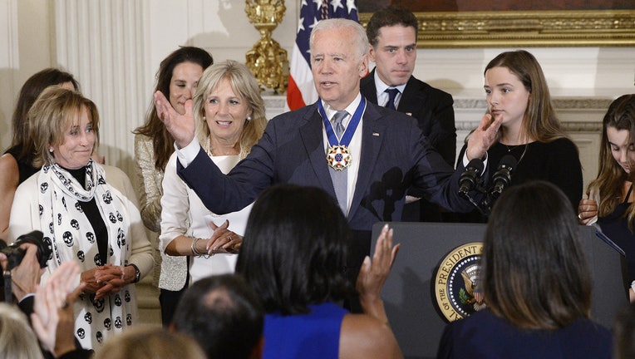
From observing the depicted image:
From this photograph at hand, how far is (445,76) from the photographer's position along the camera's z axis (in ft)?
40.9

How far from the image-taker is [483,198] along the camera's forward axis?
6363 mm

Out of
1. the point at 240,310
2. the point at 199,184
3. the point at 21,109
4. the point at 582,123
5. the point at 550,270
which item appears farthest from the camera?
the point at 582,123

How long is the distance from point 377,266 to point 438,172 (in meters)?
2.01

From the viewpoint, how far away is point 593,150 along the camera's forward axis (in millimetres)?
12086

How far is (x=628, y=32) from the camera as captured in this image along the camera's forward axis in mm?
11977

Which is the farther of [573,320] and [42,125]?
[42,125]

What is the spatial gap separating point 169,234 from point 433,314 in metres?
2.58

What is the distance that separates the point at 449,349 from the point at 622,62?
7.99 metres

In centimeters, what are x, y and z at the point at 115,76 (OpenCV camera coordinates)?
(-151, -77, 1288)

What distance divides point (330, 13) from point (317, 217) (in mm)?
7248

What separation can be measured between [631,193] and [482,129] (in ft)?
4.64

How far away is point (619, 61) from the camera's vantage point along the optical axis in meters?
12.1

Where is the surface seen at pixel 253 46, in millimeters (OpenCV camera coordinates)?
(-456, -956, 12359)

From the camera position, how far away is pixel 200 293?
3.67 meters

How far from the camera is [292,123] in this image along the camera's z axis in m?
7.22

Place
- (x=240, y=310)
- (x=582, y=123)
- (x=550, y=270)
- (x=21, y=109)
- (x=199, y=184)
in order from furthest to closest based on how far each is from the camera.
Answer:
(x=582, y=123), (x=21, y=109), (x=199, y=184), (x=550, y=270), (x=240, y=310)

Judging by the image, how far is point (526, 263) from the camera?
427cm

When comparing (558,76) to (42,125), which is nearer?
(42,125)

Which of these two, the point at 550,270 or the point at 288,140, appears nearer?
the point at 550,270

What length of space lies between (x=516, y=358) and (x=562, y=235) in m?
0.33

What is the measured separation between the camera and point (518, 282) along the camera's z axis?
14.0 ft

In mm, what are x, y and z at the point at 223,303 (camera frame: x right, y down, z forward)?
(-199, 262, 3633)
